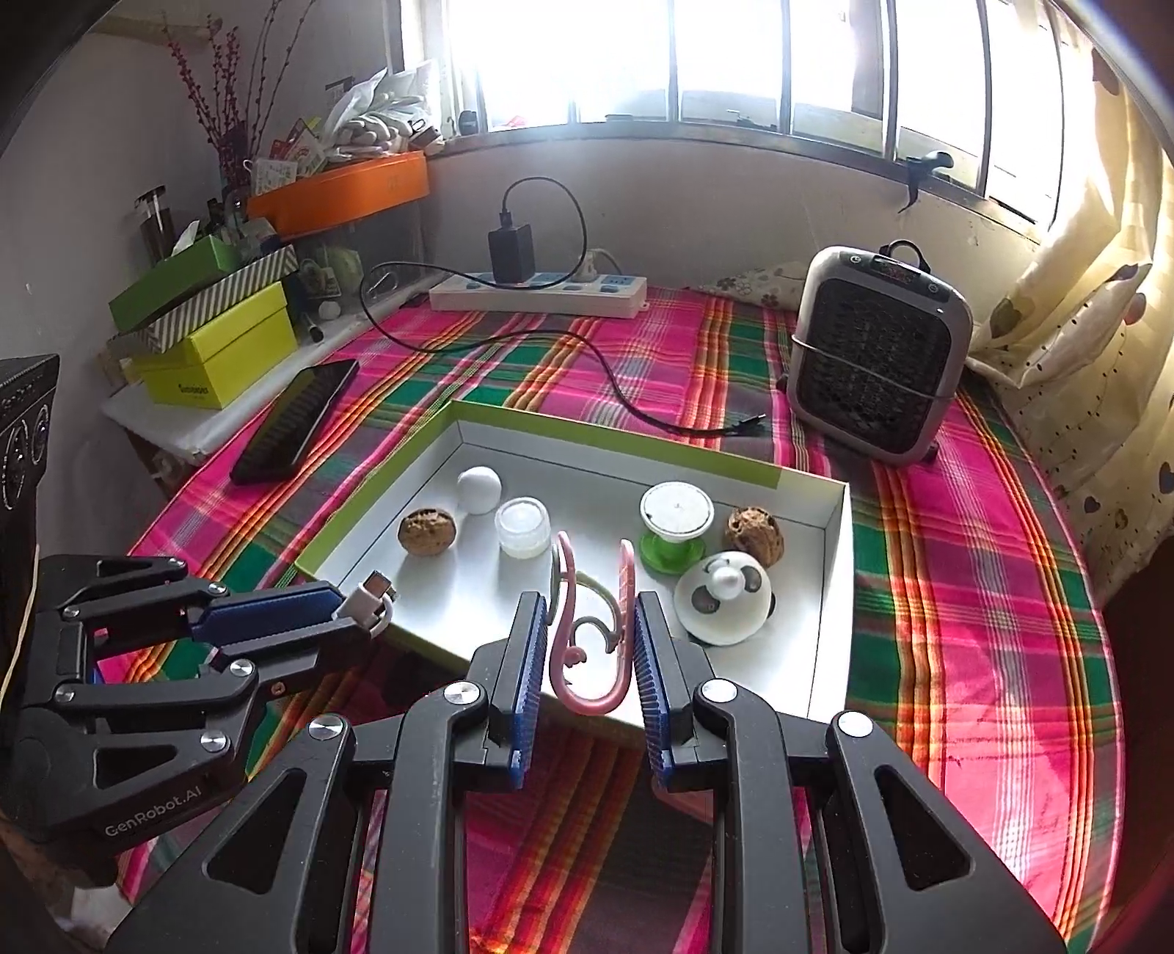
<question>Rotate the picture 270 degrees clockwise. Does the heater end up above or below the green-and-white spool?
A: above
B: below</question>
<answer>A: above</answer>
<question>Coming at the heater from the side opposite the white ball: is that the right or left in the camera image?
A: left
B: right</question>
<answer>B: right</answer>
<question>If x runs from the photo's left edge rightward, is the green-and-white spool's x minus the white ball's x negative?
A: no
B: yes</question>
<answer>A: no</answer>
<question>If the camera focused exactly on the green-and-white spool, would the power strip be blurred because it lies in front of the focus or behind the focus?
A: in front of the focus
B: behind the focus</question>
<answer>B: behind the focus</answer>
<question>Placing cropped thumbnails of the round panda fan and the power strip side by side in their original left-to-right order, which would be at the left end, the round panda fan or the power strip?
A: the round panda fan
B: the power strip</question>
<answer>B: the power strip</answer>
<question>If the items were listed from top to bottom as they appear in the image, would the round panda fan come after the heater?
A: no
B: yes</question>
<answer>B: yes</answer>
